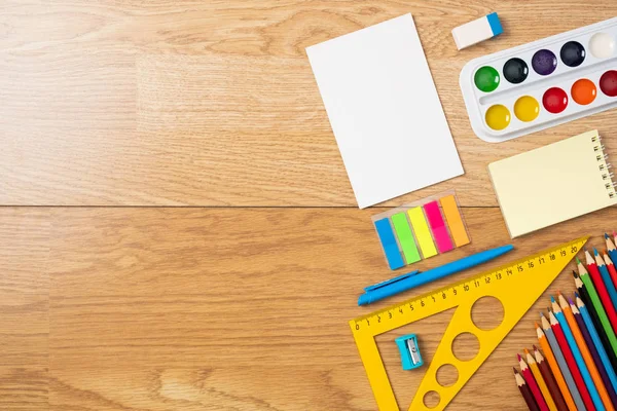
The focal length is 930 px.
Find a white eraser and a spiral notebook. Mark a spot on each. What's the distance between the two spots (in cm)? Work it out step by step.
White eraser: pixel (477, 31), depth ~ 80.5 cm
Spiral notebook: pixel (553, 183), depth ~ 80.6 cm
Difference across the image ~ 14.7 cm
Depth difference = 80.6 - 80.5 = 0.1 cm
Straight-line distance = sqrt(difference across the image**2 + depth difference**2) = sqrt(14.7**2 + 0.1**2) = 14.7 cm
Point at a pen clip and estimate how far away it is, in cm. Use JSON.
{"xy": [391, 281], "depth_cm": 79.9}
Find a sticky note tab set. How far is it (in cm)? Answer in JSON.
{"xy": [421, 229], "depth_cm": 80.8}
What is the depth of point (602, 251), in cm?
81.2
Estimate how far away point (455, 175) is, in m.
0.808
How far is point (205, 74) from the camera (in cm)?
80.5
